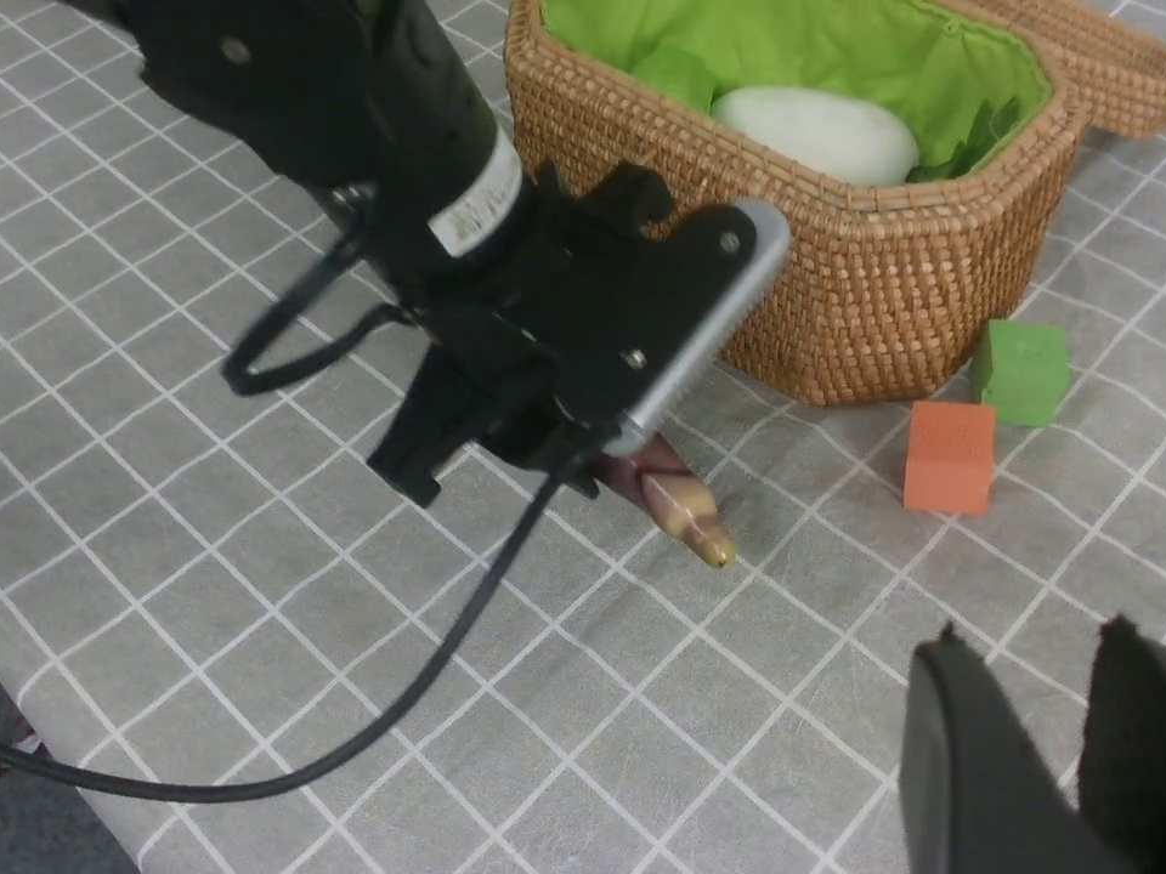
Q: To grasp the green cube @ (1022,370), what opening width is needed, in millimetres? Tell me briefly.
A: Roughly 49 mm.
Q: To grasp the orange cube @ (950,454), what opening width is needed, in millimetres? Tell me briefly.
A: Roughly 36 mm.
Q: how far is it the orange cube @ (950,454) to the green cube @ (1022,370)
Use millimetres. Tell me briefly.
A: Roughly 62 mm.
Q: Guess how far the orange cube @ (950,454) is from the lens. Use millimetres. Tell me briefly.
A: Looks like 481 mm.
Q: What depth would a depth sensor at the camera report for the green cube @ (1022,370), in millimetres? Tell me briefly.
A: Roughly 508 mm from the viewpoint.
